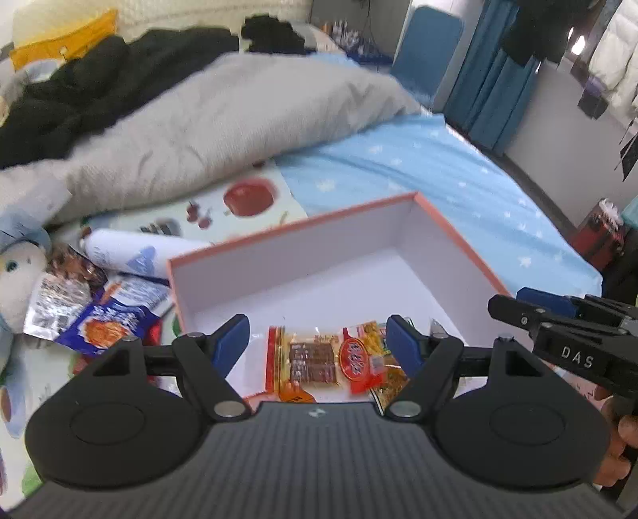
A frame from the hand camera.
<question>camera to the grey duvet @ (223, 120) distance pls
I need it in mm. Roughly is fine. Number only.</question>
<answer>507</answer>
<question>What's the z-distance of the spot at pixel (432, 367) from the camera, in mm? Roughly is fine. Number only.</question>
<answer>76</answer>
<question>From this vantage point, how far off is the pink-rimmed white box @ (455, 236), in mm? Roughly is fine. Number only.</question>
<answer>362</answer>
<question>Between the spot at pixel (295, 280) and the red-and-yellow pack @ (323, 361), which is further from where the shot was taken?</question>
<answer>spot at pixel (295, 280)</answer>
